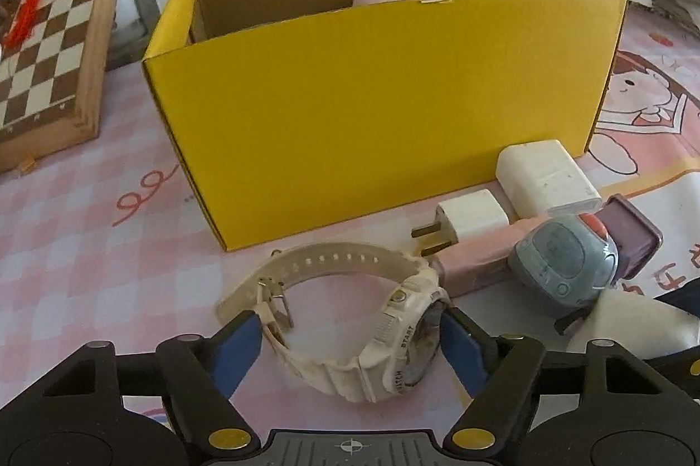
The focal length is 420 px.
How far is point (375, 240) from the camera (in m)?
0.219
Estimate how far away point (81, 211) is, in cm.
25.5
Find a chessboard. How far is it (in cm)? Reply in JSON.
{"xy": [44, 94], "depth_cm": 28.1}
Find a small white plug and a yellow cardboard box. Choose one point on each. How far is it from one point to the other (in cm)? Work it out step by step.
Small white plug: at (468, 215), depth ≈ 19.2 cm
Yellow cardboard box: at (307, 109), depth ≈ 17.0 cm
Difference across the image ≈ 8.6 cm
Depth difference = 19.2 − 17.0 = 2.2 cm
Straight-line distance = √(difference across the image² + depth difference²) = √(8.6² + 2.2²) = 8.9 cm
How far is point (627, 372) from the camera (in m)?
0.075
